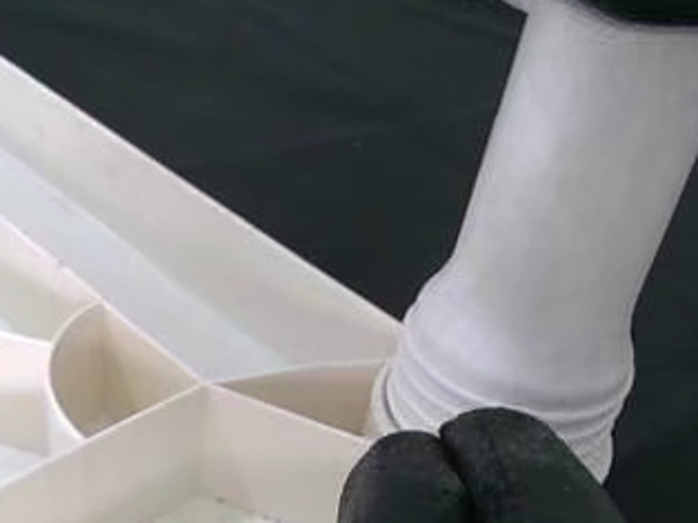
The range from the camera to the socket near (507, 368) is 0.190 m.
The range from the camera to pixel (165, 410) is 0.206 m.
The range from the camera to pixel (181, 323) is 0.281 m.
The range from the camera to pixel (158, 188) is 0.292 m.
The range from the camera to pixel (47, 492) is 0.191 m.
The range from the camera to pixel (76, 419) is 0.224 m.
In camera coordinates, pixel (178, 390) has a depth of 0.218 m.
